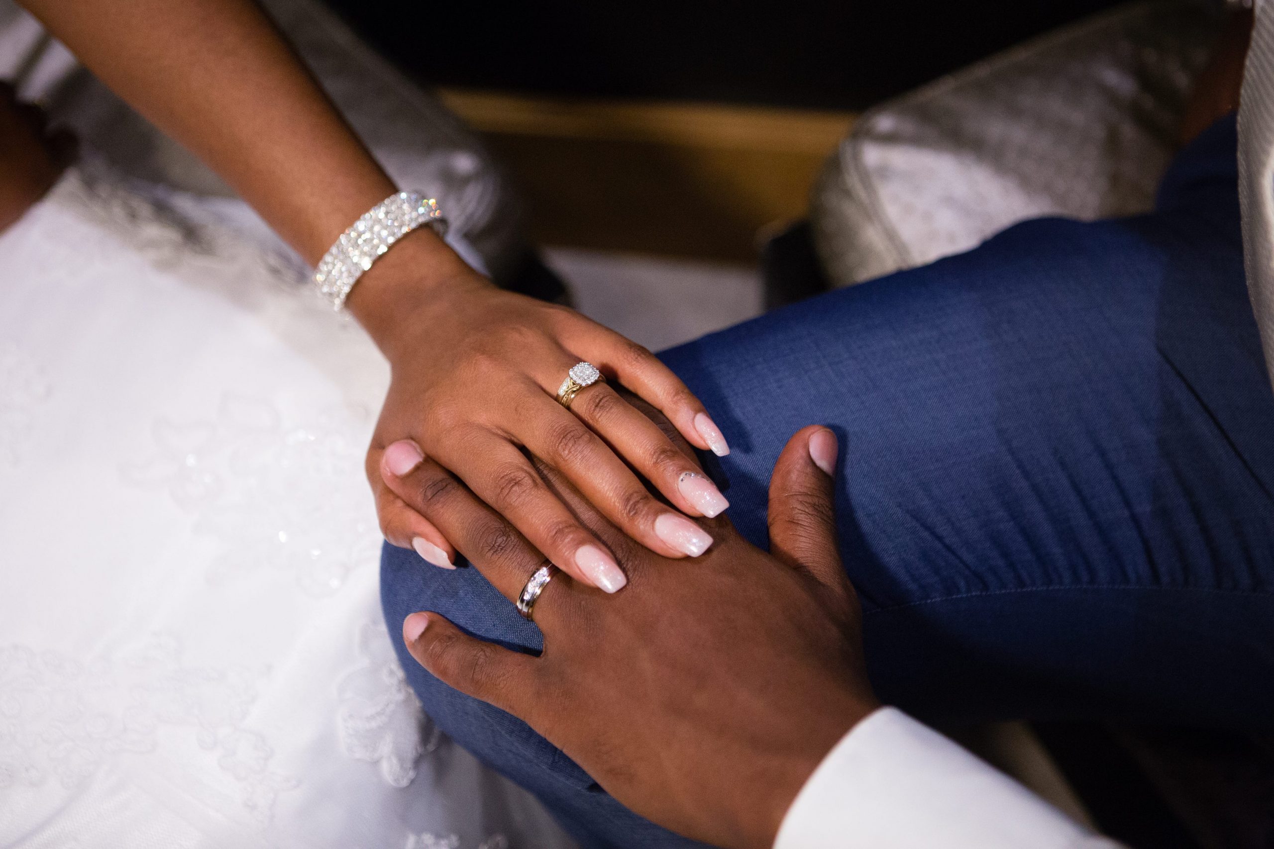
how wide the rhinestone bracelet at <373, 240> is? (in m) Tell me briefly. Maybe 0.017 meters.
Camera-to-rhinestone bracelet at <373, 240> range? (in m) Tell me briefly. Estimated at 0.401 meters.
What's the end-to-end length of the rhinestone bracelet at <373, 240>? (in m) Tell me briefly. around 0.060 meters
